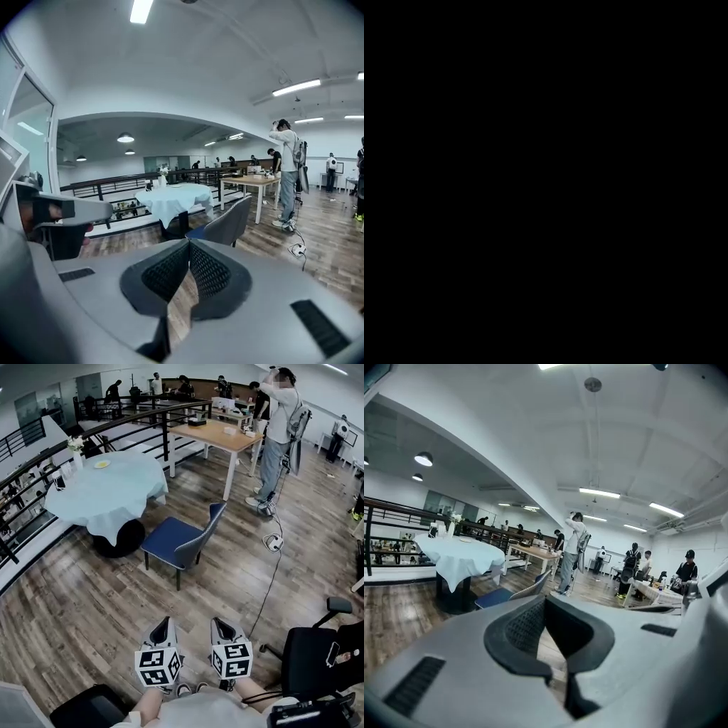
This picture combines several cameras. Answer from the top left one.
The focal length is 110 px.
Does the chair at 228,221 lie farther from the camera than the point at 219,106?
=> nope
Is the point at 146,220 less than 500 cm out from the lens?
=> yep
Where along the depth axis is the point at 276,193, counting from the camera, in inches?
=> about 75.0 in
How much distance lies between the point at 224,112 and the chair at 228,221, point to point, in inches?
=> about 125.1 in
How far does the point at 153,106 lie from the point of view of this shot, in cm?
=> about 182.0 cm
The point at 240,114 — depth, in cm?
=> about 294.9 cm
